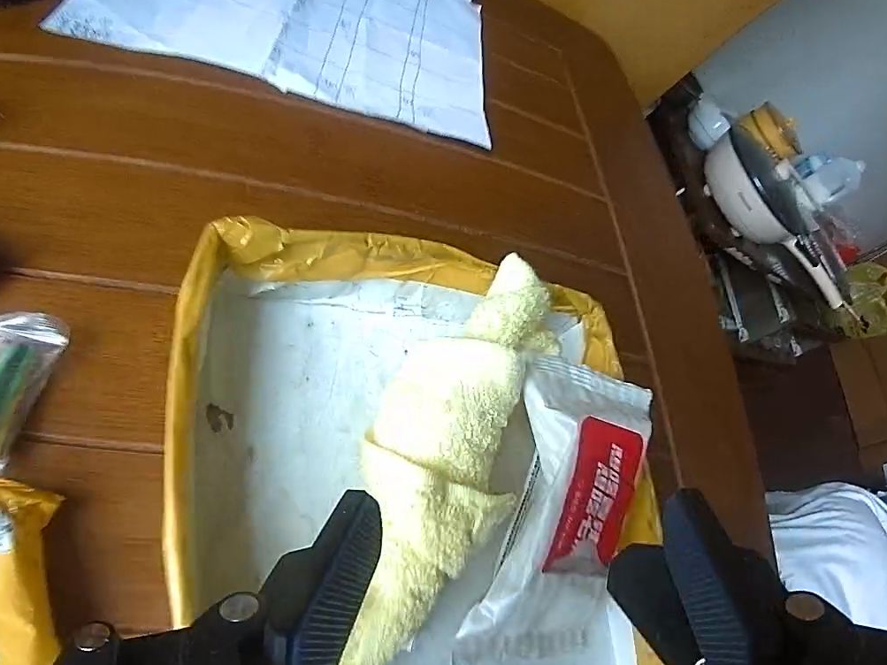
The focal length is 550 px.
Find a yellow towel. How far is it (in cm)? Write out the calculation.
Pixel: (432, 441)
Edges: (364, 483), (499, 519)
Apparent size = sqrt((499 - 364)^2 + (519 - 483)^2) = 140 px
Real size ≈ 5.1 cm
Depth = focal length * real size / apparent size = 550 * 5.1 / 140 = 20.0 cm
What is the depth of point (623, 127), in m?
0.481
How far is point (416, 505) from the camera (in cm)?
17.7
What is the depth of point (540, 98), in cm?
41.3
